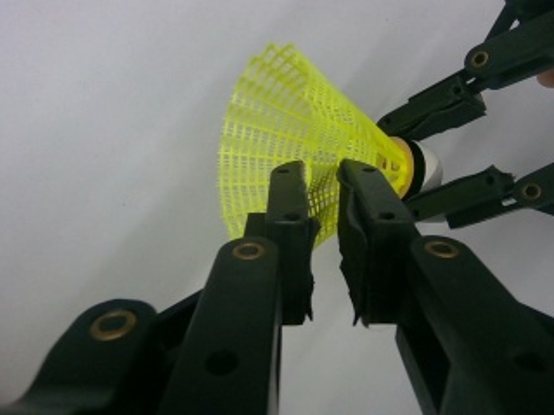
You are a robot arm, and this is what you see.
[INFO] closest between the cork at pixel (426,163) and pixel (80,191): the cork at pixel (426,163)
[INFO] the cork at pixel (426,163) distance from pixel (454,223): 2.3 centimetres
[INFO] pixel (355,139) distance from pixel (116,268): 12.7 centimetres
